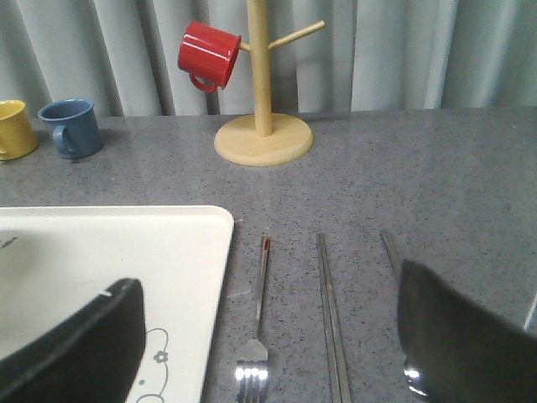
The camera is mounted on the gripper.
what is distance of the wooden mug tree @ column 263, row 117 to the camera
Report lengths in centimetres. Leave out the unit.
60.2
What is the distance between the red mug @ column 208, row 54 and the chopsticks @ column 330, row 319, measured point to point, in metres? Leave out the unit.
0.348
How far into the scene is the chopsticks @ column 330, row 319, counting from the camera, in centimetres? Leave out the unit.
35.8
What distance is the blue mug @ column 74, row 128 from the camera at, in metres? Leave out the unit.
0.586
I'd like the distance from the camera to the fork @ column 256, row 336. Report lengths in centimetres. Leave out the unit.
34.9
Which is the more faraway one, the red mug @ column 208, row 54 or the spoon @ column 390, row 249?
red mug
